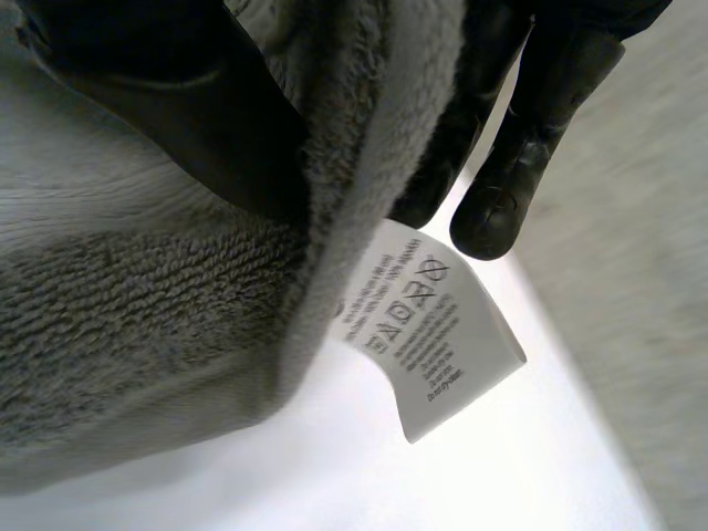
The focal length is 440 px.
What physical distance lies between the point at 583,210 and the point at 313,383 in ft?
1.373

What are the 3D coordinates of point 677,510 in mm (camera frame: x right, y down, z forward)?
(396, 301, 523)

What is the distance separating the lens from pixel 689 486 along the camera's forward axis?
511mm

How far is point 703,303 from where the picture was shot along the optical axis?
479mm

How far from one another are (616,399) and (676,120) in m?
0.340

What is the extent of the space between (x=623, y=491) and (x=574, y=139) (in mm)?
437

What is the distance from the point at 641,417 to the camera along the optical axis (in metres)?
0.533

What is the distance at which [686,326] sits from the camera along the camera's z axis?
49.2 cm

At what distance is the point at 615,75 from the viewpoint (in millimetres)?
503

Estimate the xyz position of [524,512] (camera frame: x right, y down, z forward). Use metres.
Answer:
(0.158, 0.227, 0.391)

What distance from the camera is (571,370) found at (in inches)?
22.73

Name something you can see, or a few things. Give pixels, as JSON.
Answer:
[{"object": "white tag", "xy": [434, 344]}]

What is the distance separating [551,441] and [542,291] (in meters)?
0.200

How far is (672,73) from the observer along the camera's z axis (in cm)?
46.9

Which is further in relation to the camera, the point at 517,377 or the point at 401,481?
the point at 517,377

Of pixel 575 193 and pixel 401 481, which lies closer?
pixel 401 481

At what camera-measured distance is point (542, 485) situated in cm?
42.8

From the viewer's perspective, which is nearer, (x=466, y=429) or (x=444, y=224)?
(x=466, y=429)
